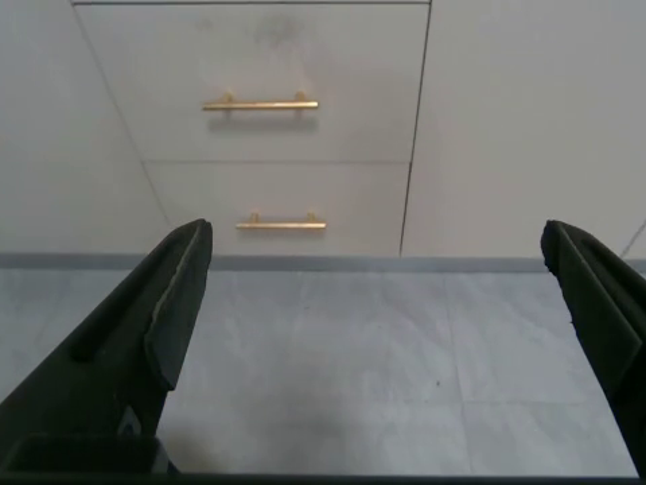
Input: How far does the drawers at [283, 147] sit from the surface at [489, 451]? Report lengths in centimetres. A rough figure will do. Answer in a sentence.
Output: The surface at [489, 451] and the drawers at [283, 147] sit about 59 centimetres from each other.
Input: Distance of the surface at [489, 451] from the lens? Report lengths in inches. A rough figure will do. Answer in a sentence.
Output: From the lens, the surface at [489, 451] is about 27 inches away.
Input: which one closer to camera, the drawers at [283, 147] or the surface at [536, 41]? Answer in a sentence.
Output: Between the surface at [536, 41] and the drawers at [283, 147], the nearer to the camera turns out to be the surface at [536, 41].
